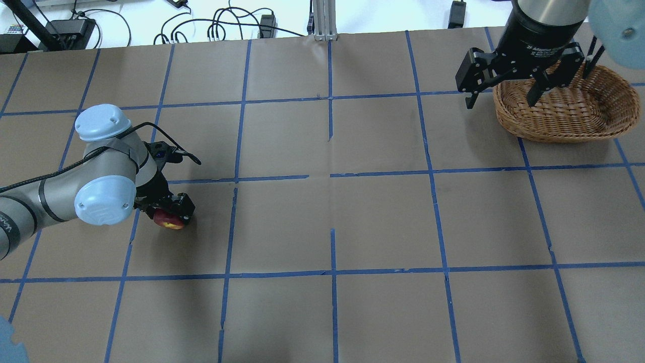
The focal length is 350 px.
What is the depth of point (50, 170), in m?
0.94
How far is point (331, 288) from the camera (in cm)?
77.0
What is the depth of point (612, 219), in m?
0.80
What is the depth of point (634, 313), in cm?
72.1
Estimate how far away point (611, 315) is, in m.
0.72
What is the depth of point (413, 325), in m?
0.73
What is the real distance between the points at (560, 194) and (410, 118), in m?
0.40
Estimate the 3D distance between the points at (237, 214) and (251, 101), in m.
0.34
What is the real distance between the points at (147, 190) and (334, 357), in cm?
49.9
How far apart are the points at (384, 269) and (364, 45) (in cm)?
65.7
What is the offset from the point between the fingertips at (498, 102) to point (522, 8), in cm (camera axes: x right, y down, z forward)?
-5.4, -6.6, -16.1
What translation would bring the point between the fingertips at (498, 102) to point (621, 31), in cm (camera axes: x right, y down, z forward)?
-6.3, 1.8, -30.0
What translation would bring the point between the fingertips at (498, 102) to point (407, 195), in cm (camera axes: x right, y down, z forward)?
-6.9, 15.7, 30.8
